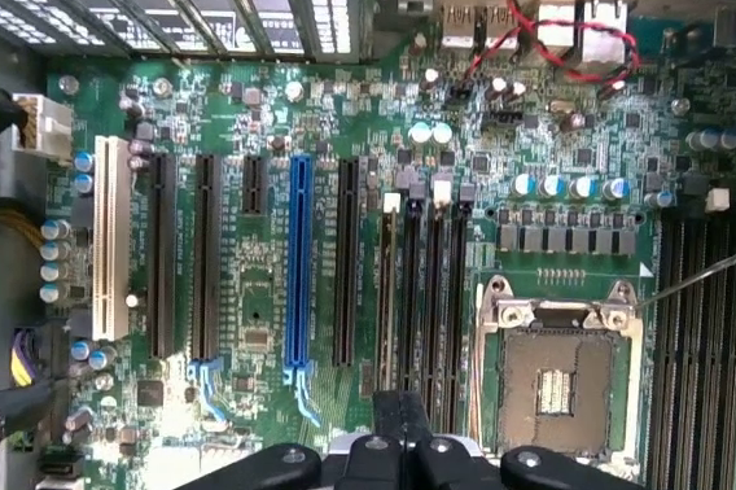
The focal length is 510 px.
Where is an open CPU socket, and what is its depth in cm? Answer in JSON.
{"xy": [557, 380], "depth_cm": 22.7}
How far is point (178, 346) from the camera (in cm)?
22.7
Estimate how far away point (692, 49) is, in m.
0.220
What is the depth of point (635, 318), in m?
0.225
